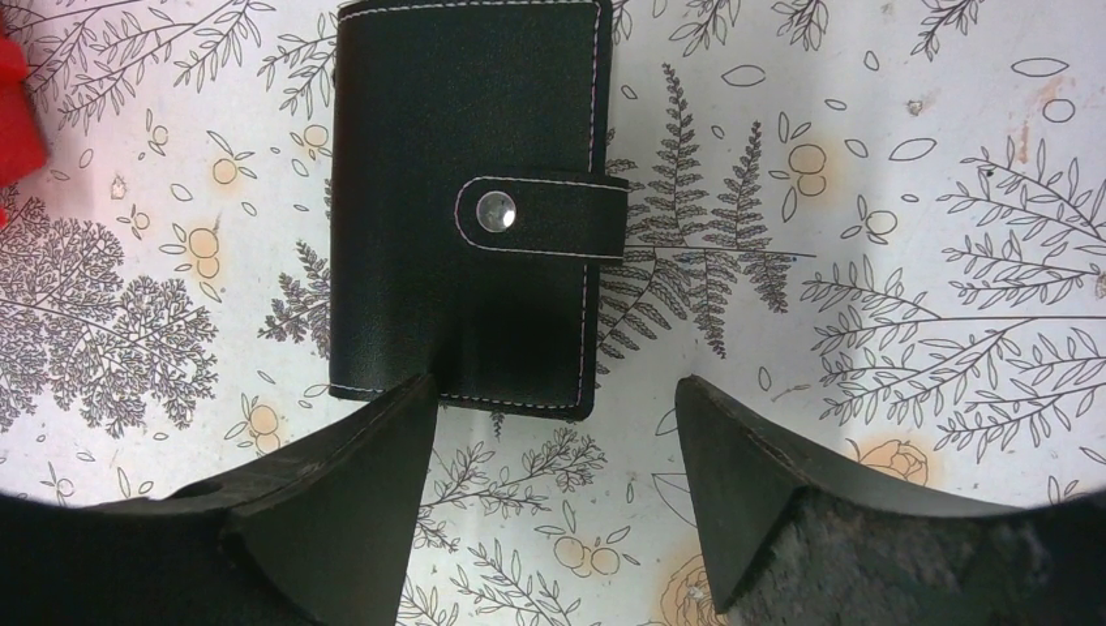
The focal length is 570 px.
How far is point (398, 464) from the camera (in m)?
0.115
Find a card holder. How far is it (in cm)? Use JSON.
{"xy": [478, 218], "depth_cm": 13.9}
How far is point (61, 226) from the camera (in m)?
0.189
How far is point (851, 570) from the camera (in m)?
0.061
